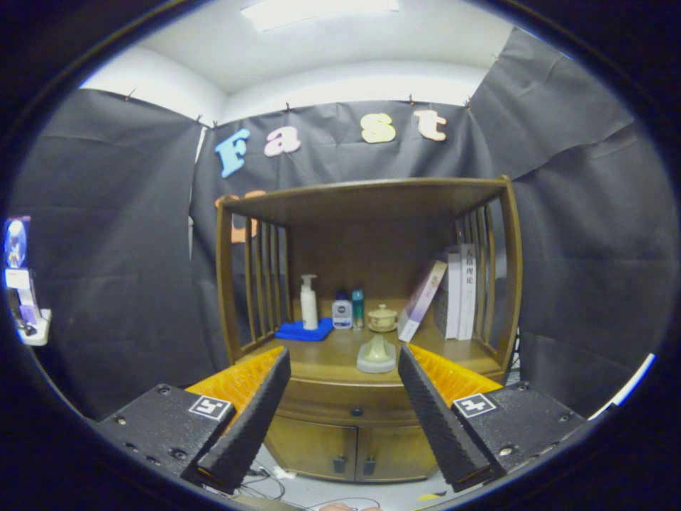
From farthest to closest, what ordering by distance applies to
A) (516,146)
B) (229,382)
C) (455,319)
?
1. (516,146)
2. (455,319)
3. (229,382)

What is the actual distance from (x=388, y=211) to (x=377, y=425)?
1.787ft

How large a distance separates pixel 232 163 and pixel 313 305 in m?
1.052

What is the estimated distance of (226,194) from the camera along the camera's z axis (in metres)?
1.094

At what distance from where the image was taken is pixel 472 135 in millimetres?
963

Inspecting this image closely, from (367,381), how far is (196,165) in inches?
58.70

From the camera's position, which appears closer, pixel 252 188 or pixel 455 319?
pixel 455 319

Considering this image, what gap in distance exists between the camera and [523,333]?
2.271 ft

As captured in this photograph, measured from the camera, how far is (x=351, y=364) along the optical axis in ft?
1.363

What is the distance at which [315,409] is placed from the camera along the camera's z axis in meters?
0.353

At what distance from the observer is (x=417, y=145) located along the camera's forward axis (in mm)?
993

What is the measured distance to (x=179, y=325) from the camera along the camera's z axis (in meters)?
0.873

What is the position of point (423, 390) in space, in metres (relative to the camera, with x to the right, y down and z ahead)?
(0.040, 0.075, 0.086)

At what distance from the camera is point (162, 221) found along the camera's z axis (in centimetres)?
86.0

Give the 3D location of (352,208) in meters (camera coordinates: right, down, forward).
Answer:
(0.025, -0.118, 0.490)

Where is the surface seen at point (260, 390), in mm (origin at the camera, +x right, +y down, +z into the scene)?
(-38, 74, 85)

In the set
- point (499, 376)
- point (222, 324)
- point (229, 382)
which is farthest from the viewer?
point (222, 324)

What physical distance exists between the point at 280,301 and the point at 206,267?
2.269 ft

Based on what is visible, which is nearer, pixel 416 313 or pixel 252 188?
pixel 416 313

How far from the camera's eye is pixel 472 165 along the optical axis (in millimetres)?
970

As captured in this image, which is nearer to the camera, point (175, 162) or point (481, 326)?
point (481, 326)

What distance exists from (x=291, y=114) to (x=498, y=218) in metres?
1.335

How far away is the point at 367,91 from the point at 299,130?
0.637 m
